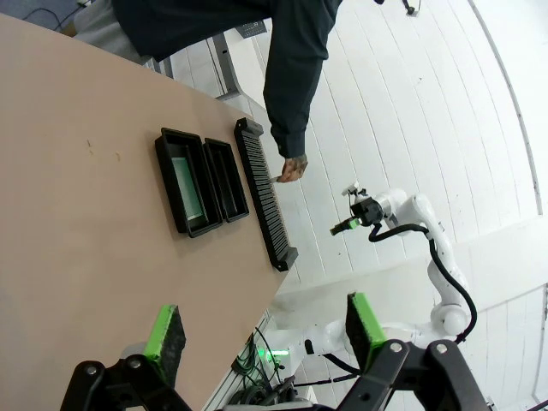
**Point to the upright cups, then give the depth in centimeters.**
upright cups not visible

**At which pixel can you see the table, and how far away, in centimeters?**
(78, 215), 30.7 cm

